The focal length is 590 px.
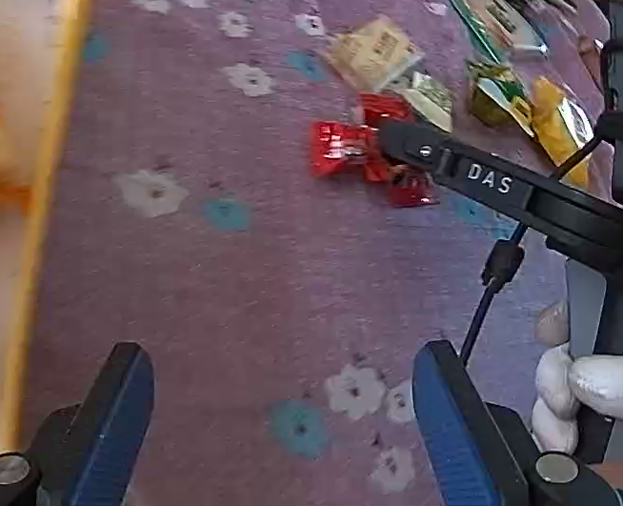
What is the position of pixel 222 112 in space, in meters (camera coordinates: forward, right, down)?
(0.264, -0.041, -0.065)

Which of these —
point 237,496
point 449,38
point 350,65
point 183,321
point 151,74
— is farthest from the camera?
point 449,38

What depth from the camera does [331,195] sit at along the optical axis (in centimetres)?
27.1

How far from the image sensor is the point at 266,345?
0.704 ft

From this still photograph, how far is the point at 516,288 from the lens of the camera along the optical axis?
0.31 meters

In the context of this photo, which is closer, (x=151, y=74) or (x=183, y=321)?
(x=183, y=321)

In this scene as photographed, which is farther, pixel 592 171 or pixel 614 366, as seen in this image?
pixel 592 171

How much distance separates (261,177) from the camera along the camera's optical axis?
255mm

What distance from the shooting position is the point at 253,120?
0.27 m

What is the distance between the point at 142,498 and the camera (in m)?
0.16

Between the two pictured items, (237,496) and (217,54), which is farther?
(217,54)

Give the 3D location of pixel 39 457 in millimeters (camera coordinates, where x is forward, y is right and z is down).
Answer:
(79, -41, 32)

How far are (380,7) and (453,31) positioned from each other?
0.228 feet

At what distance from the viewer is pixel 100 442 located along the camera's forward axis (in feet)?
0.28

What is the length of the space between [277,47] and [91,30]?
0.10 metres

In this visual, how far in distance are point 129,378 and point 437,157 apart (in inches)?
6.21

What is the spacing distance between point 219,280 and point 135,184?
5.0 centimetres

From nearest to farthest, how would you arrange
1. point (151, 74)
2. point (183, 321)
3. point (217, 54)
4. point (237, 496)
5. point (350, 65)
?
point (237, 496) → point (183, 321) → point (151, 74) → point (217, 54) → point (350, 65)

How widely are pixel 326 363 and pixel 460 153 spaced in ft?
0.31

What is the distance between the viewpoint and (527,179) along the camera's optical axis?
196 millimetres

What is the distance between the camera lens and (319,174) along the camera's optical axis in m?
0.28

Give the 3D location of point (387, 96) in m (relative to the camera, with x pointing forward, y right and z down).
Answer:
(0.337, 0.045, -0.092)

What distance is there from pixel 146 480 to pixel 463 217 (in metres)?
0.22
